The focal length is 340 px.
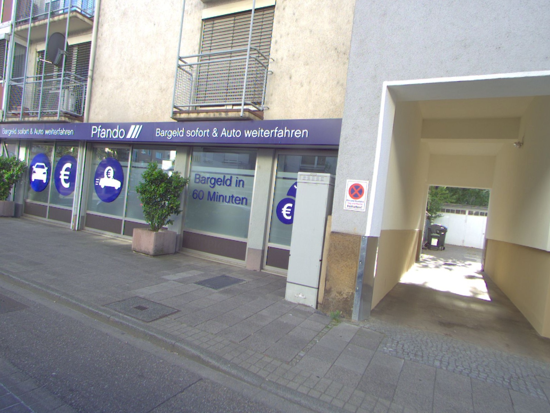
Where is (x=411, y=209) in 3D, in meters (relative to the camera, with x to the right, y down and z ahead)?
(3.59, 0.09, 9.05)

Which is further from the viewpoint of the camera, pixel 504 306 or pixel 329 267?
pixel 504 306

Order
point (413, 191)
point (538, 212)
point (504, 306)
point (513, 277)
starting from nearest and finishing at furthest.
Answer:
point (538, 212) → point (504, 306) → point (513, 277) → point (413, 191)

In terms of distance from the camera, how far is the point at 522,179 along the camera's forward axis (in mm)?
7555

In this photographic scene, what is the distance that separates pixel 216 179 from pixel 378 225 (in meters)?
4.14

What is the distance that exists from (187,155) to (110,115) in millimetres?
3026

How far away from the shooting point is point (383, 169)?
15.3ft

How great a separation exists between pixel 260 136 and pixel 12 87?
9216 mm

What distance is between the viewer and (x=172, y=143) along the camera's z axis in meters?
7.51

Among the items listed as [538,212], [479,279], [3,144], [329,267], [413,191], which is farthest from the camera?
[3,144]

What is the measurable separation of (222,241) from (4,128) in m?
8.78

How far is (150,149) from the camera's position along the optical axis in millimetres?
9714

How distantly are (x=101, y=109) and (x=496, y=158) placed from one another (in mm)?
13407

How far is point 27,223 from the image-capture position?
10.00m

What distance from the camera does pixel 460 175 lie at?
13233 mm

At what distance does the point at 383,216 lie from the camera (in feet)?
16.1

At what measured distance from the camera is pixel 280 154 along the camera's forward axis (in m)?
6.89

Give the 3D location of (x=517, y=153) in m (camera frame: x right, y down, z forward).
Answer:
(5.92, -1.23, 8.47)

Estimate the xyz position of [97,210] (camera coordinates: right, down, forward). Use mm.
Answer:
(-5012, 112, 9422)

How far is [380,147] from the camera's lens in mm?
4585

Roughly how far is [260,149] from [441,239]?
1671 cm

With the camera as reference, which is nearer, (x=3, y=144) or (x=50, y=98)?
(x=50, y=98)

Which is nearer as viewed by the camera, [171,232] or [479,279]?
[171,232]
